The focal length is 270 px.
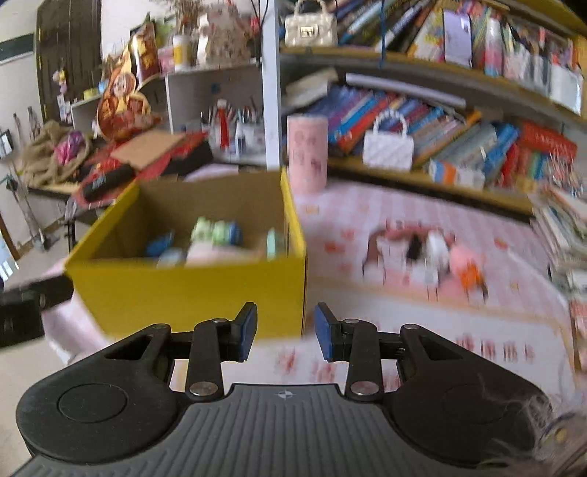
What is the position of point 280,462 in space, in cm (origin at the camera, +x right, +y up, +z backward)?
(-0.1, -3.8, -3.7)

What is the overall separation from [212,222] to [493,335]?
18.24 inches

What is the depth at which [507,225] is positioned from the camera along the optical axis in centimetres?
50.7

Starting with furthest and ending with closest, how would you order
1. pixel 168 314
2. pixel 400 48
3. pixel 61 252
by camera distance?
1. pixel 61 252
2. pixel 400 48
3. pixel 168 314

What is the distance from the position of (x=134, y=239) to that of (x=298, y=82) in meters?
0.570

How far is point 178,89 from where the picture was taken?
2.724 feet

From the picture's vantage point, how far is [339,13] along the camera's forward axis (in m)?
0.499

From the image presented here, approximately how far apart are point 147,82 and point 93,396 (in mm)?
1017

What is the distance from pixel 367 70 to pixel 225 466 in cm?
79.7

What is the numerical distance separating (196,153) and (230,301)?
64.9 centimetres

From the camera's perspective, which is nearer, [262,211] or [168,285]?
[168,285]

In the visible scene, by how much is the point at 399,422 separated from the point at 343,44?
74.1 centimetres

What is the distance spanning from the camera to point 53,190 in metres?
0.749

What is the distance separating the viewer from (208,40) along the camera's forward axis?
21.37 inches

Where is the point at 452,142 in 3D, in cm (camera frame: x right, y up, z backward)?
(44.4, 26.8, -58.9)

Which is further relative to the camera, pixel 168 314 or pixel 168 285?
pixel 168 314

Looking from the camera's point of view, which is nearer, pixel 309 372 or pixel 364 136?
pixel 309 372

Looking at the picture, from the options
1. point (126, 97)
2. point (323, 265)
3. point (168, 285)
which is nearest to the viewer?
point (168, 285)

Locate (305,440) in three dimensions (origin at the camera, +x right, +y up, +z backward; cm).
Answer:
(0.4, -3.7, -4.2)

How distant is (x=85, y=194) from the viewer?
1.935ft

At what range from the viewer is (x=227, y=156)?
2.836 ft

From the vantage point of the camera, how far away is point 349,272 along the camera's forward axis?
0.391 meters

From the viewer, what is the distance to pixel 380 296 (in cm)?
35.0
